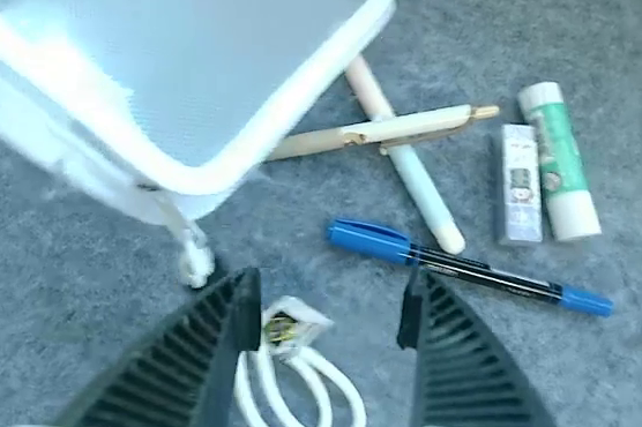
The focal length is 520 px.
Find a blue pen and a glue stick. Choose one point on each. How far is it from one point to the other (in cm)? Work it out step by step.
Blue pen: pixel (463, 268), depth ≈ 24.9 cm
Glue stick: pixel (554, 158), depth ≈ 25.8 cm
Offset in the image plane ≈ 7.1 cm
Depth offset = 25.8 - 24.9 = 0.9 cm
Total distance = √(offset in the image plane² + depth offset²) = √(7.1² + 0.9²) = 7.2 cm
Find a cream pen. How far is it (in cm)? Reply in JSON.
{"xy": [382, 130], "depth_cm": 26.0}
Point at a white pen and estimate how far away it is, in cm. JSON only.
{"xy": [410, 175], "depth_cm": 26.5}
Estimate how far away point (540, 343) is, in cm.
25.0
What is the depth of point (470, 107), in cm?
25.7
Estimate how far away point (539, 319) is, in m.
0.253
